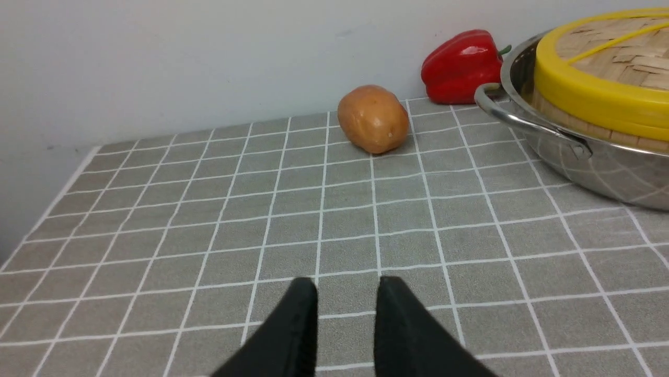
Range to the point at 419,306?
Around 9.9 cm.
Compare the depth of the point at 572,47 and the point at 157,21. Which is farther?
The point at 157,21.
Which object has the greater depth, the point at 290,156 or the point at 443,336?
The point at 290,156.
